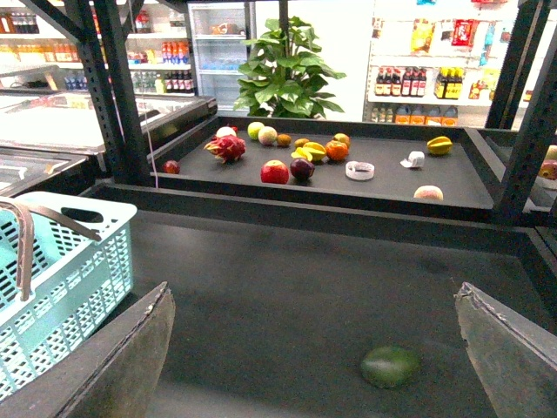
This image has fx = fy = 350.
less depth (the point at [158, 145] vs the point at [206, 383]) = The point at [206, 383].
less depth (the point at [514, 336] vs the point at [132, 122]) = The point at [514, 336].
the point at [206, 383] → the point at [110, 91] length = 80.3 centimeters.
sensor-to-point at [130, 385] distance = 7.6 centimeters.
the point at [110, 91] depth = 94.4 centimeters.
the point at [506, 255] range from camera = 80.3 centimeters.
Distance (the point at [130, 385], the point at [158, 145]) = 136.4 centimeters.
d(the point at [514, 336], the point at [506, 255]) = 87.2 centimeters.
